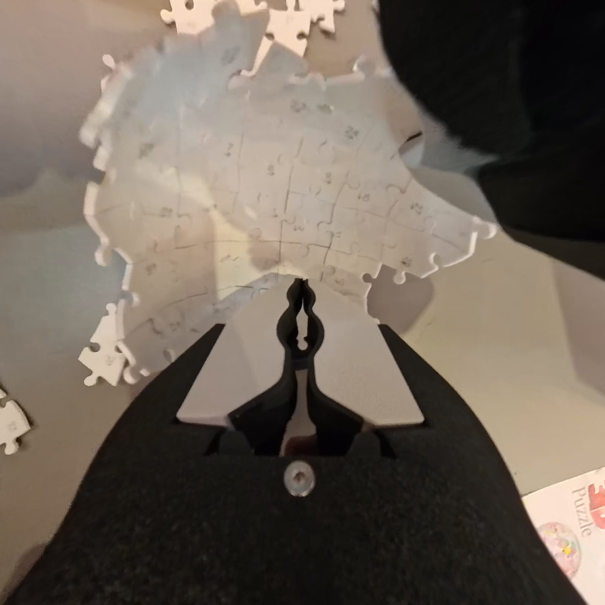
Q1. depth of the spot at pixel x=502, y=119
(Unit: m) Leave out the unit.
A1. 0.025

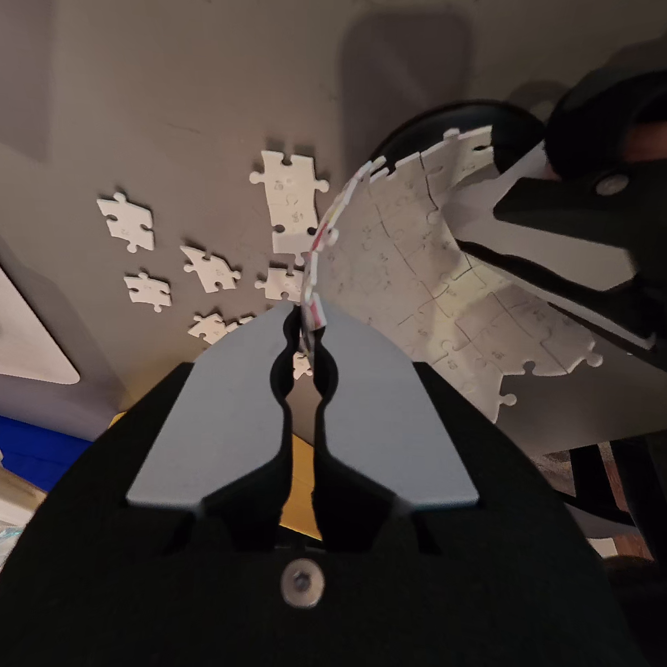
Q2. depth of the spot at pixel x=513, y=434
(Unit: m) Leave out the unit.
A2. 0.380

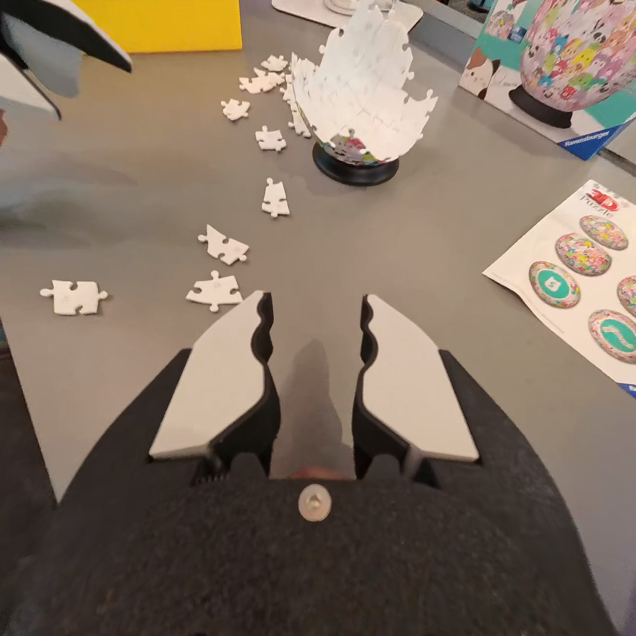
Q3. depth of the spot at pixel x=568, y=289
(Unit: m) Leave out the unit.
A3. 0.225

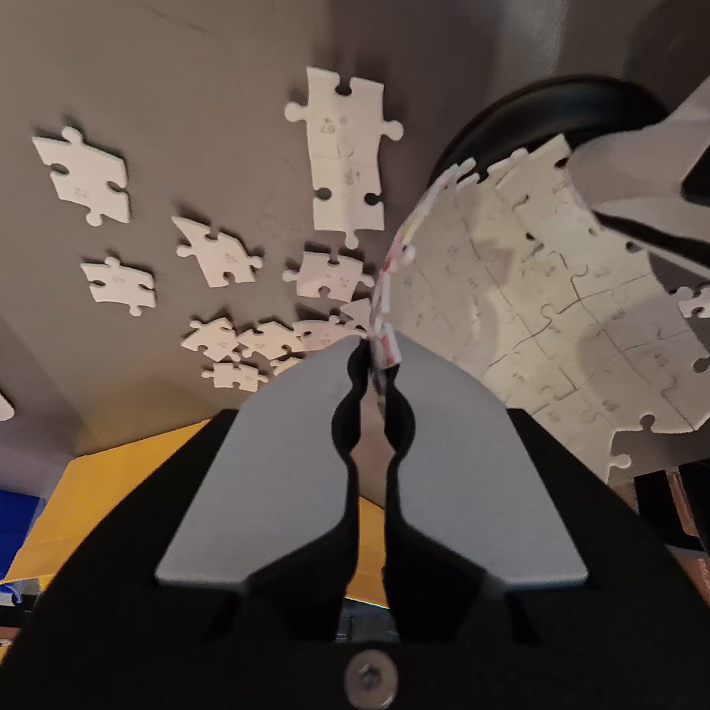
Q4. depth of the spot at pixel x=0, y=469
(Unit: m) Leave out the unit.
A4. 0.445

